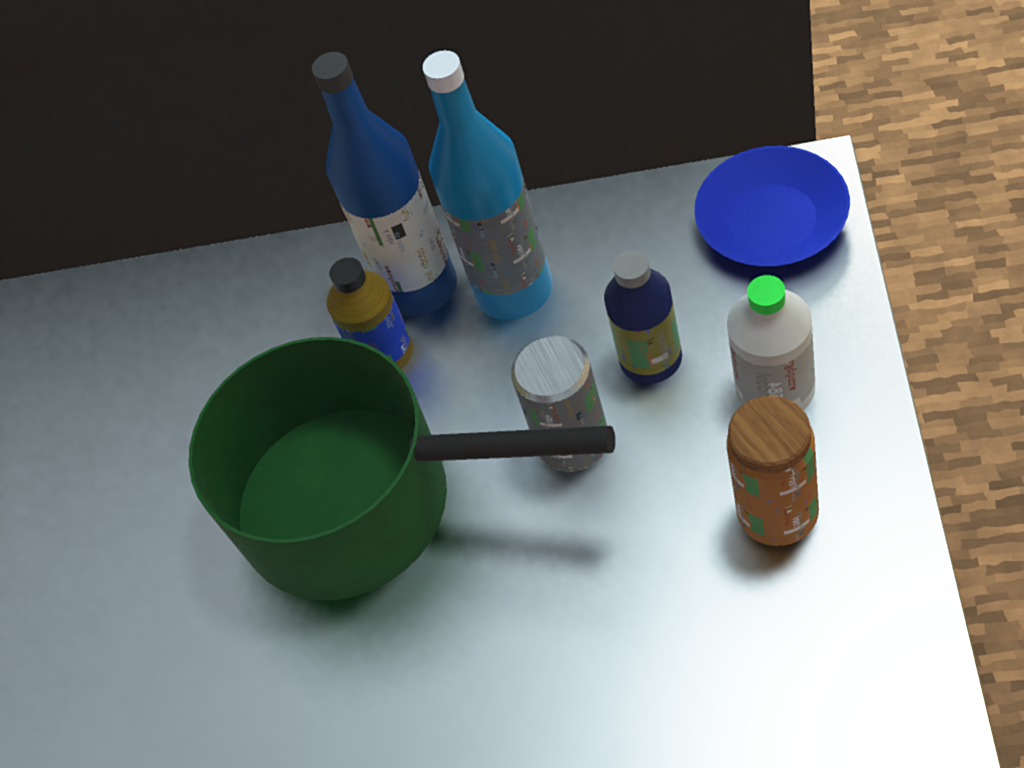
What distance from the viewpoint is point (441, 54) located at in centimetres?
123.8

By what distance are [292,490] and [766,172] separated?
0.541 meters

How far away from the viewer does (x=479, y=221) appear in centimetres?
133.7

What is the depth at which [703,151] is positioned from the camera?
2.018 meters

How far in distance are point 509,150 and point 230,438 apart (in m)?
0.354

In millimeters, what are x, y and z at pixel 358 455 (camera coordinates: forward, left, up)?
(1403, 139, -65)

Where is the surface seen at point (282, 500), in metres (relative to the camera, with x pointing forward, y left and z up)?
(1.393, 0.207, -0.105)

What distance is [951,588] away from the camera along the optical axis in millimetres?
1229

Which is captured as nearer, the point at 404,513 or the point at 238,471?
the point at 404,513

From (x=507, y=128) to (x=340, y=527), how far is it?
2.823 ft

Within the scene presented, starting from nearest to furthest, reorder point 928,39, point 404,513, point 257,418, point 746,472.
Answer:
point 746,472, point 404,513, point 257,418, point 928,39

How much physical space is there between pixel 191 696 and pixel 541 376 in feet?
1.321

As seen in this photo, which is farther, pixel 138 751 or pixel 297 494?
pixel 297 494

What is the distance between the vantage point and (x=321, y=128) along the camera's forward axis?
6.381 ft

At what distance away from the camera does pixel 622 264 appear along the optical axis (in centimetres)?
129.2

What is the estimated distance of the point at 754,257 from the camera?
56.13 inches

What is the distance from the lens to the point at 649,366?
4.481 feet

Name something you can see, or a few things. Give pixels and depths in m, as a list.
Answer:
- plate [772,205]: 1.467 m
- jar [773,470]: 1.174 m
